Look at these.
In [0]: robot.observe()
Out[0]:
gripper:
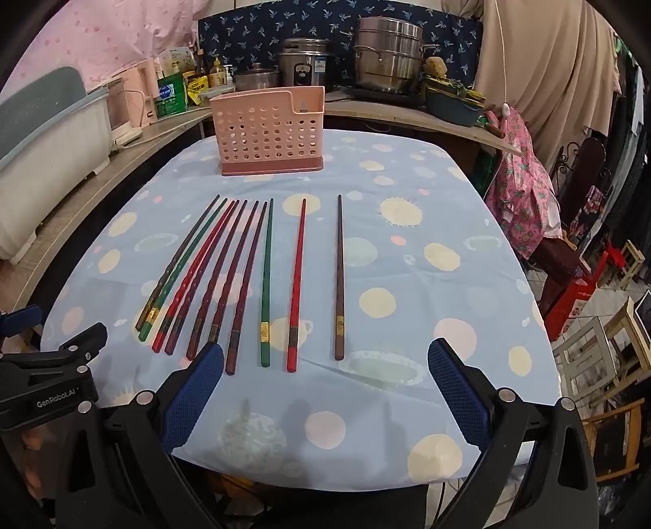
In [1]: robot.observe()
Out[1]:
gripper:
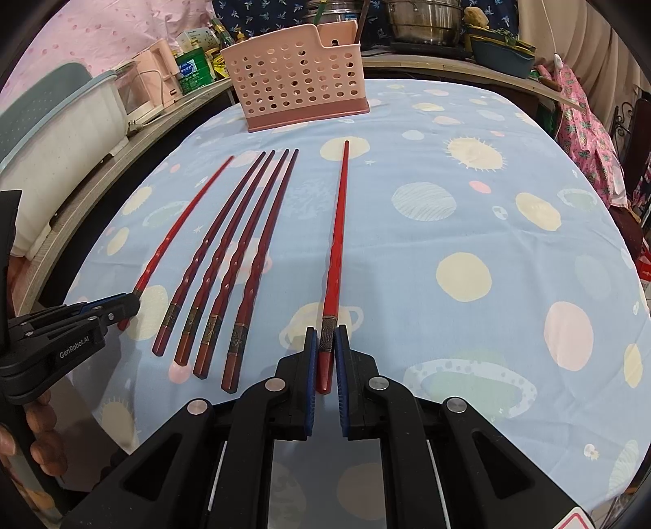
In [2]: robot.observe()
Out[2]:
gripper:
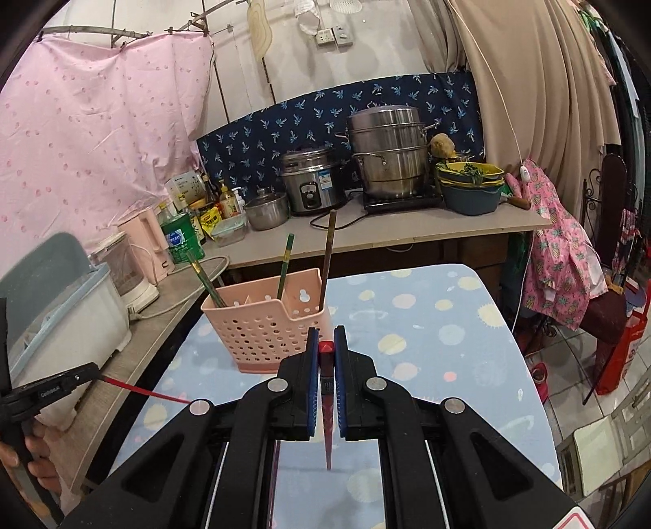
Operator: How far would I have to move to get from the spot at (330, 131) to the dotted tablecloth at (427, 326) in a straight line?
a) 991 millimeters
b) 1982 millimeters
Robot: a
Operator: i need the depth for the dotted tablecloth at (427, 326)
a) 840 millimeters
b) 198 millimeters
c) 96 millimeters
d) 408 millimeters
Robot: d
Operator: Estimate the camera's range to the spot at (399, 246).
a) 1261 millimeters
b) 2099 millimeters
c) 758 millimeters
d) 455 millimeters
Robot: c
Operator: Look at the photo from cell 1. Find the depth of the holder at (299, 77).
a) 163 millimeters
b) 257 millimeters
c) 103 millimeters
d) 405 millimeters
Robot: b
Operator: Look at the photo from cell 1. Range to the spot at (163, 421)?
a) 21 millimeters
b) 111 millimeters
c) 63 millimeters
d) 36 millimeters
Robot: b
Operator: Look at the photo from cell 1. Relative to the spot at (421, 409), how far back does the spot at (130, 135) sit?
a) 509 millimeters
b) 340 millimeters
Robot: b
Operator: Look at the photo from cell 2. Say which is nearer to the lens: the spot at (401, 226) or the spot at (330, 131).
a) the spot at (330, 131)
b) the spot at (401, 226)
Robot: b
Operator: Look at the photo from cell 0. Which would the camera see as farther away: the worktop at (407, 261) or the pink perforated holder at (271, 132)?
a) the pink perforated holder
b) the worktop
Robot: a
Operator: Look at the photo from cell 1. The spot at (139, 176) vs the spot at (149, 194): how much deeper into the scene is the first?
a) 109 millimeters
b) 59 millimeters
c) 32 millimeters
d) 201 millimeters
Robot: b
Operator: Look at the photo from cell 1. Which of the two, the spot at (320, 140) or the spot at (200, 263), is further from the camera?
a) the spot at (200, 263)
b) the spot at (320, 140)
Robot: b
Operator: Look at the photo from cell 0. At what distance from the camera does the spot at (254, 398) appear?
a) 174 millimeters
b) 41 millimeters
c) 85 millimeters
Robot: a
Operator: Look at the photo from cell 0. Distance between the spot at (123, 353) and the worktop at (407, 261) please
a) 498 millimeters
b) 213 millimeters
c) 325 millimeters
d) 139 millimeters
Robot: c
